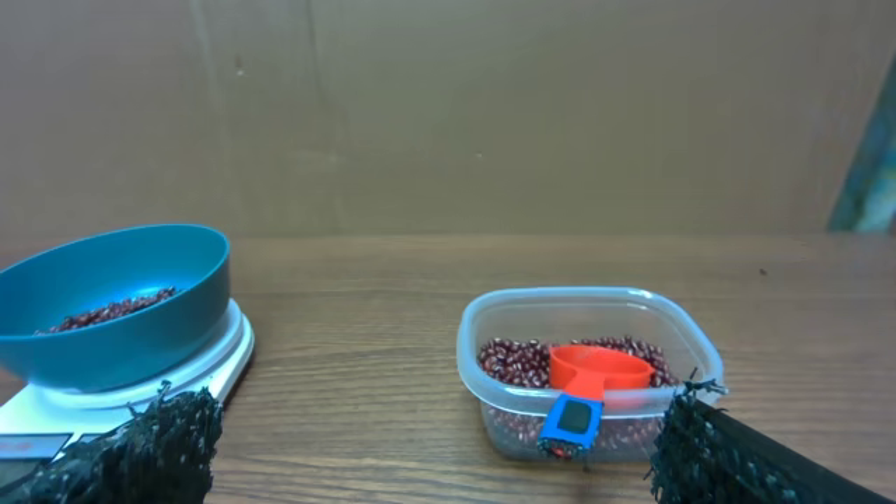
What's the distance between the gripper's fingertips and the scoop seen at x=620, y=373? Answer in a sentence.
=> Distance from the claw tips to the scoop seen at x=620, y=373 is estimated at 8.6 in.
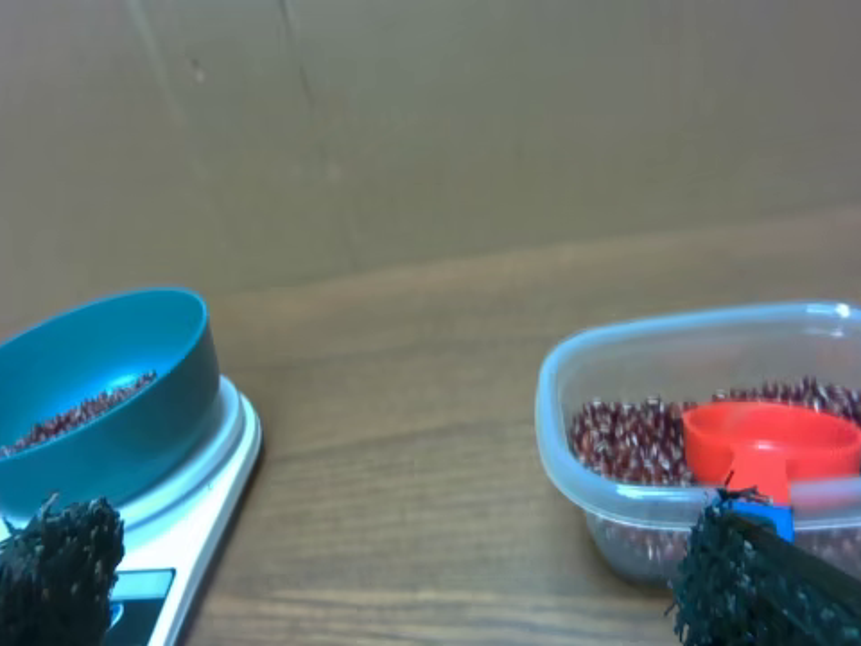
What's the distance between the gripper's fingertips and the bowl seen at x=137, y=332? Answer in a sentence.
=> Distance from the claw tips to the bowl seen at x=137, y=332 is estimated at 14.6 in.
